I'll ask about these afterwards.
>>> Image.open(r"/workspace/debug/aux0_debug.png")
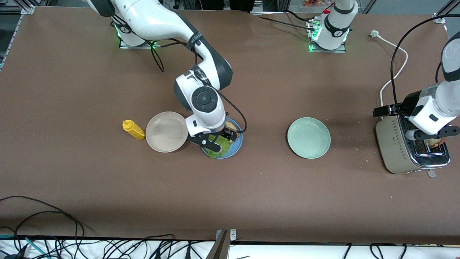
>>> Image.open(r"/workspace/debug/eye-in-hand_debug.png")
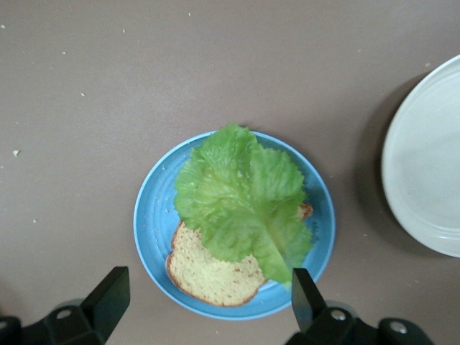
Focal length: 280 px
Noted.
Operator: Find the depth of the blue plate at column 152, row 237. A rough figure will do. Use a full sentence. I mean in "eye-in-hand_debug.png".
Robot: Measured from the camera, the blue plate at column 152, row 237 is 291 mm away.
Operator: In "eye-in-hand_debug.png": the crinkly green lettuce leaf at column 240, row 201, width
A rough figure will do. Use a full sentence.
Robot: The real-world width of the crinkly green lettuce leaf at column 240, row 201 is close to 146 mm.
